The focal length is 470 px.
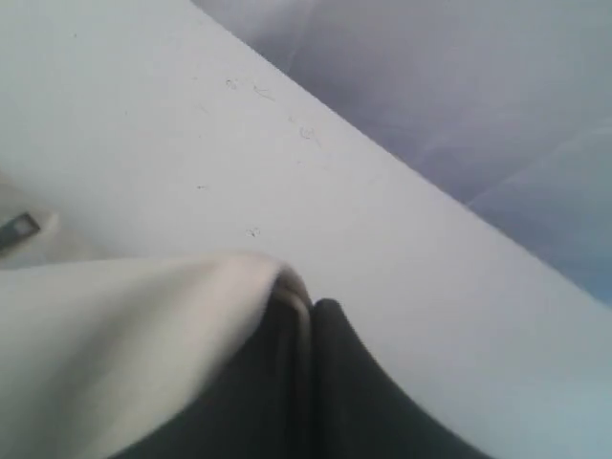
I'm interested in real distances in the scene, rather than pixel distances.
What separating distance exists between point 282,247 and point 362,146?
0.352ft

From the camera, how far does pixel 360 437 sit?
0.209ft

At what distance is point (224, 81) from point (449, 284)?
0.225 metres

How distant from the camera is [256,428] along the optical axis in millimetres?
65

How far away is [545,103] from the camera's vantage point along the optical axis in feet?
1.197

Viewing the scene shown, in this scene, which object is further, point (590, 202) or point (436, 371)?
point (590, 202)

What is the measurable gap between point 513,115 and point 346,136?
140mm

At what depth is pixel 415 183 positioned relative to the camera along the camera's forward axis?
374mm

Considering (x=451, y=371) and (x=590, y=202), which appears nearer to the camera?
(x=451, y=371)

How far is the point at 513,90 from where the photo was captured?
1.211 ft

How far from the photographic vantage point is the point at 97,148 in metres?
0.306

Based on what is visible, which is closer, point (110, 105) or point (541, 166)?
point (110, 105)

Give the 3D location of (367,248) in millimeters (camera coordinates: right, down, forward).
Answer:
(45, 27, 342)

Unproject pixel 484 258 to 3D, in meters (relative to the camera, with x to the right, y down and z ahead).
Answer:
(0.140, 0.037, 0.370)

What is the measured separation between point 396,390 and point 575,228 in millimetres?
454

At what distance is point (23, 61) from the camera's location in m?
0.308

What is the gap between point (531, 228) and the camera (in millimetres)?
490

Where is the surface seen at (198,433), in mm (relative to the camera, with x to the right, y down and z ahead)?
(-14, 29, 63)

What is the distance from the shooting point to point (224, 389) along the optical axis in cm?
7.6

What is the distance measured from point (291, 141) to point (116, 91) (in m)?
0.124

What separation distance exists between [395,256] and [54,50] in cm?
27.4
